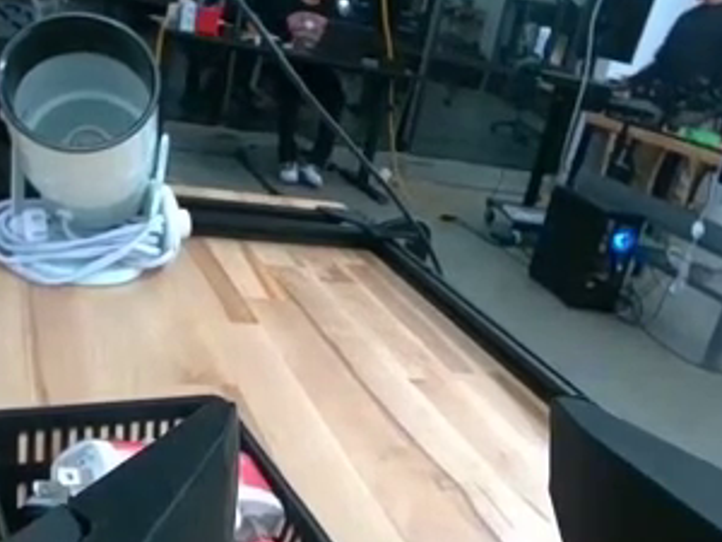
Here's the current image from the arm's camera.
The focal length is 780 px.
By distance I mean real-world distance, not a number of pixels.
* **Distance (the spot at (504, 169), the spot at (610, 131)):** 1.07 metres
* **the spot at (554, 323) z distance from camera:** 3.16 metres
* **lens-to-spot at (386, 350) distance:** 0.61 metres
